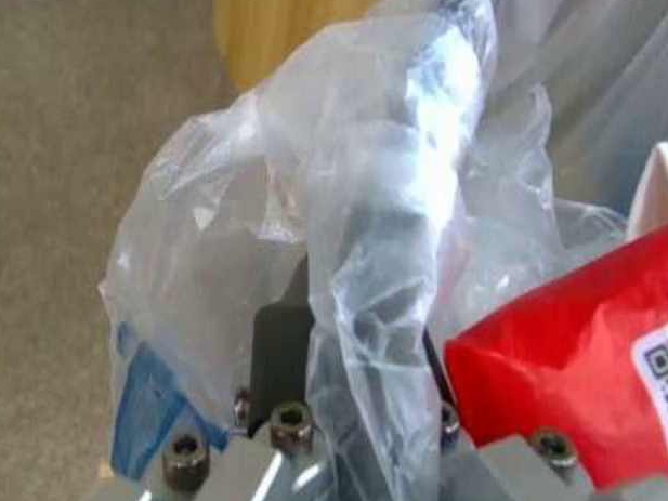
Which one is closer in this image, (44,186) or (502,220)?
(502,220)

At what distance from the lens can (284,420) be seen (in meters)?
0.102

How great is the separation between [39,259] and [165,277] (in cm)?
45.8

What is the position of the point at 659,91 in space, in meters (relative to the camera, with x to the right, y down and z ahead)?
(0.121, -0.044, 0.212)

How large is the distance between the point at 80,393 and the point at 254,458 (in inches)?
17.38

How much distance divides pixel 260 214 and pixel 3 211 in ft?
1.720

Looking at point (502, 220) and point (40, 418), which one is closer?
point (502, 220)

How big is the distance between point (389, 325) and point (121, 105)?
2.134 ft

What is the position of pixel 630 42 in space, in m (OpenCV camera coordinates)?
(0.107, -0.056, 0.207)

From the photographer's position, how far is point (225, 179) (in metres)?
0.141

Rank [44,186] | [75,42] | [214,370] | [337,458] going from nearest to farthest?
[337,458]
[214,370]
[44,186]
[75,42]

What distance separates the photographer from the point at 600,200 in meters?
0.223

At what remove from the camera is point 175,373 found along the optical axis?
0.138 meters

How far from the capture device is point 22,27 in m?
0.693

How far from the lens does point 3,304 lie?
1.579 ft

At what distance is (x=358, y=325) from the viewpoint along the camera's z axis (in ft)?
0.335

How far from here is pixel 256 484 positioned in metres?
0.082

